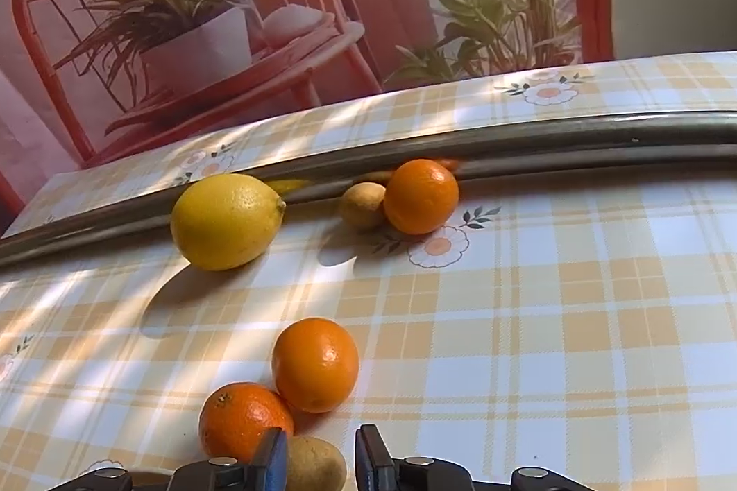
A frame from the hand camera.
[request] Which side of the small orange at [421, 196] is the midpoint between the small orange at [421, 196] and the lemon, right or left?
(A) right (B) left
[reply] B
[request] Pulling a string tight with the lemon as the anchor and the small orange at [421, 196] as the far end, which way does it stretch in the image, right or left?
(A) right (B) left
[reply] A
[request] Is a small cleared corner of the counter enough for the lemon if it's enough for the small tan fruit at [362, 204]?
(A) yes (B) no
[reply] B
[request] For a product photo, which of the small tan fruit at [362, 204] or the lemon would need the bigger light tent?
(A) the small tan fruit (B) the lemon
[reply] B
